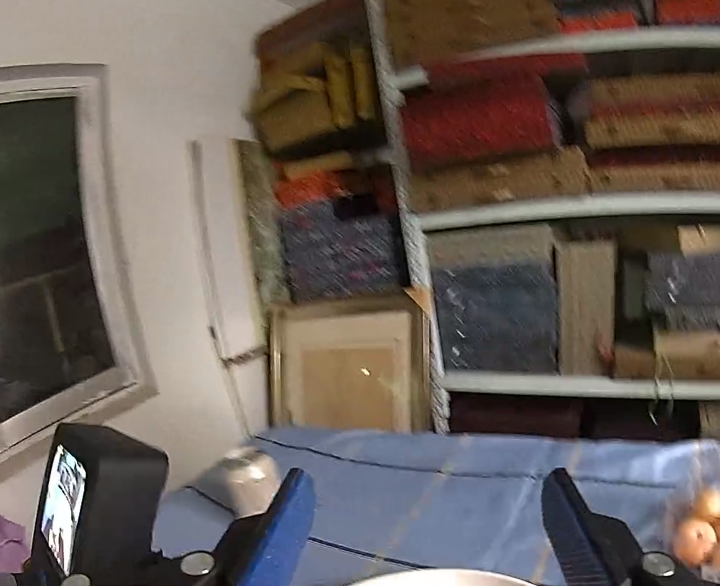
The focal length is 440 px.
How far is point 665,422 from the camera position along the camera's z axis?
1030mm

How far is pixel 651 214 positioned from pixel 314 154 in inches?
50.81

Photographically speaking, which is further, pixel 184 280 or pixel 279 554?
pixel 184 280

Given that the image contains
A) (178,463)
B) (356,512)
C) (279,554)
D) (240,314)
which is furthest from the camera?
(240,314)

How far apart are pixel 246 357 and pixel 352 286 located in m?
0.488

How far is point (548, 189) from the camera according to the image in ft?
3.640

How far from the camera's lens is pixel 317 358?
154.4 centimetres

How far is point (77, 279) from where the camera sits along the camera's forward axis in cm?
126.7

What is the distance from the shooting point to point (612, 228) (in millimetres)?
1147

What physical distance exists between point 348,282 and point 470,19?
101.1 cm

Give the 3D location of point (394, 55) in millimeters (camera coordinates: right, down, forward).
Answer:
(81, -775, 1291)

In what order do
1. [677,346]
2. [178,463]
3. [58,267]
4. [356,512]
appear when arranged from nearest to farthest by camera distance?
[356,512], [677,346], [58,267], [178,463]

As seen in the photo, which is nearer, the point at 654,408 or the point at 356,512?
the point at 356,512

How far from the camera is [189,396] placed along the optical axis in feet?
4.795

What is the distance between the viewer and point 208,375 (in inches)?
60.45

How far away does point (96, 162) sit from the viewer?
127.7 cm

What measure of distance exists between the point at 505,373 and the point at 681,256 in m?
0.654

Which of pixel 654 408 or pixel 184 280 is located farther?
pixel 184 280

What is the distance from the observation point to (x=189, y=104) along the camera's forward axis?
152.1cm

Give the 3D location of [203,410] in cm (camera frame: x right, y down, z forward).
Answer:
(-57.9, 40.2, 149.9)

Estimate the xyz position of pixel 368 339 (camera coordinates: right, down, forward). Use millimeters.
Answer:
(27, 151, 1431)

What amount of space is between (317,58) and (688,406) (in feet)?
5.643
